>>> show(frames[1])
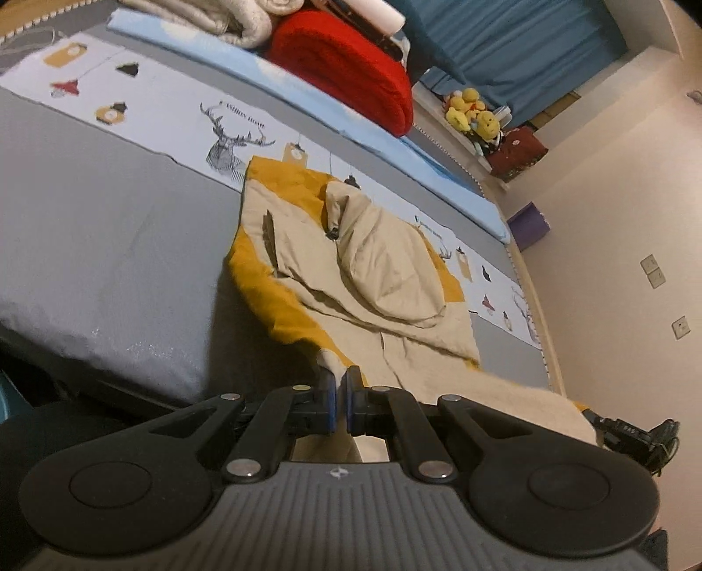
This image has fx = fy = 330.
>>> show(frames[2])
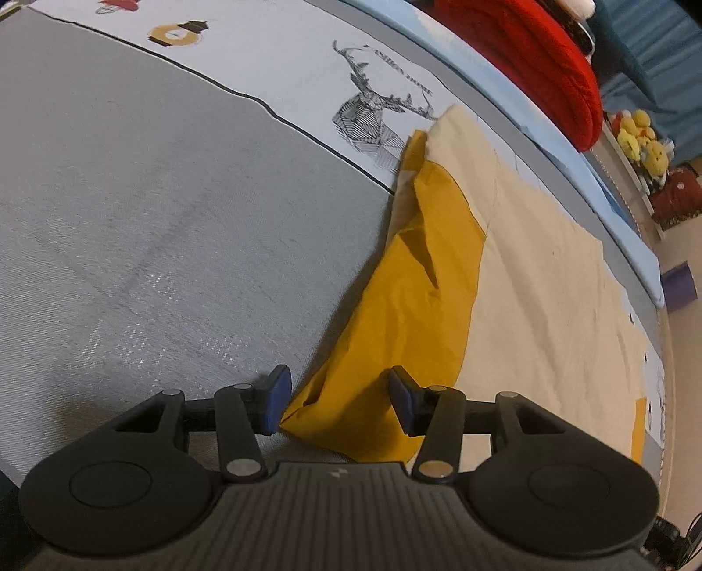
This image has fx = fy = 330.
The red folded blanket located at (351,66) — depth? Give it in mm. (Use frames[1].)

about 865 mm

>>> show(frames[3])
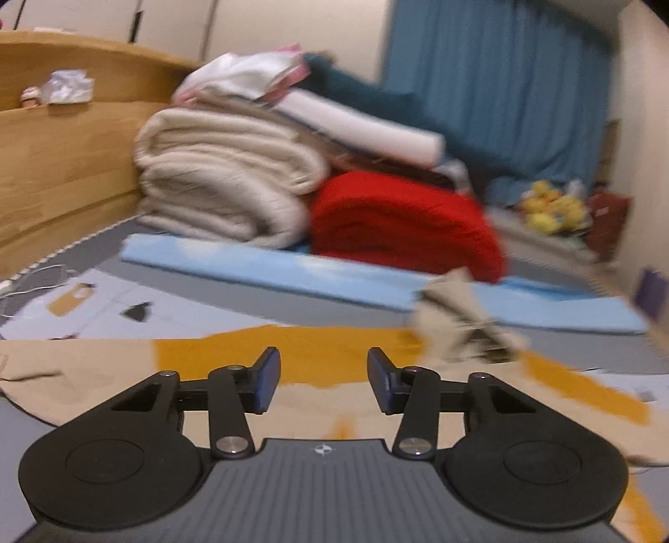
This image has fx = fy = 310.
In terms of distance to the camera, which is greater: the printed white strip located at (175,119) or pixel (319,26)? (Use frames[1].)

pixel (319,26)

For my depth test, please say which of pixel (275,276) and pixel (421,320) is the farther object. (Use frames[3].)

pixel (275,276)

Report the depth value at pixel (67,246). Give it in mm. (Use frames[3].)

about 679 mm

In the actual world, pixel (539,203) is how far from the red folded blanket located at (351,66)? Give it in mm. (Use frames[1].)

about 1599 mm

